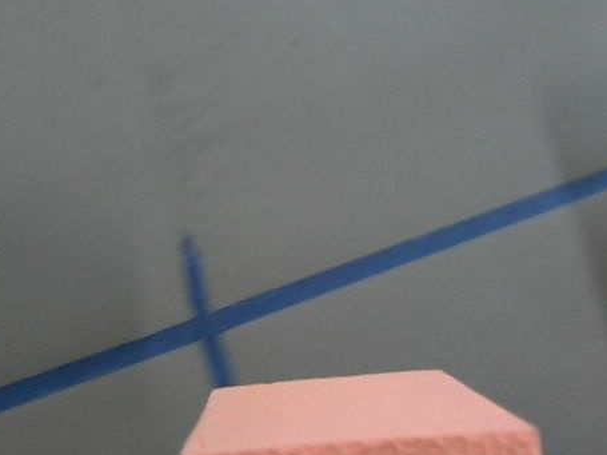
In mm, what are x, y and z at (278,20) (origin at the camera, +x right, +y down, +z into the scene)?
(-11, -93, 275)

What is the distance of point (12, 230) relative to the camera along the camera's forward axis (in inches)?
9.98

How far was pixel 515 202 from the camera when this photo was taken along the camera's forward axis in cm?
28.5

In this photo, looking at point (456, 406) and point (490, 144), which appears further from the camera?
point (490, 144)

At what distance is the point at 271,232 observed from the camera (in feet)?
0.88

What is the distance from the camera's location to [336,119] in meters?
0.28

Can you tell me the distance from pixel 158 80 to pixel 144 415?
140 millimetres

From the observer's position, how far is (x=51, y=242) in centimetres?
25.5

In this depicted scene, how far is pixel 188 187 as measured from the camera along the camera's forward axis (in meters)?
0.27

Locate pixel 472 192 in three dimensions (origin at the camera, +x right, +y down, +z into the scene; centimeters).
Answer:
(7.7, -1.6, 28.2)

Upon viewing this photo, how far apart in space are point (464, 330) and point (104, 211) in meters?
0.16

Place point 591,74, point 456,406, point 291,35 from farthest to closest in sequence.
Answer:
point 591,74
point 291,35
point 456,406

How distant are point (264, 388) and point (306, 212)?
0.14 metres

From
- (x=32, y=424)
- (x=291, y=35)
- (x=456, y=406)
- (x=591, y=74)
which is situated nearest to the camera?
(x=456, y=406)

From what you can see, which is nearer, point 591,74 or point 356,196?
point 356,196

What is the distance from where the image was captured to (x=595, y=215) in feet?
0.95

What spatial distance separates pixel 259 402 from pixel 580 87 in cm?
24.1

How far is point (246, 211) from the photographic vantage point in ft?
0.88

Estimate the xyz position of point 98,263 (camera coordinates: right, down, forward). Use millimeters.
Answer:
(-85, 15, 257)

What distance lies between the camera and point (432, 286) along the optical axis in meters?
0.28

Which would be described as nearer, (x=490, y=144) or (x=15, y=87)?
(x=15, y=87)

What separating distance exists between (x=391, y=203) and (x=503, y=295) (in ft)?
0.21

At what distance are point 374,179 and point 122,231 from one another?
0.364 ft
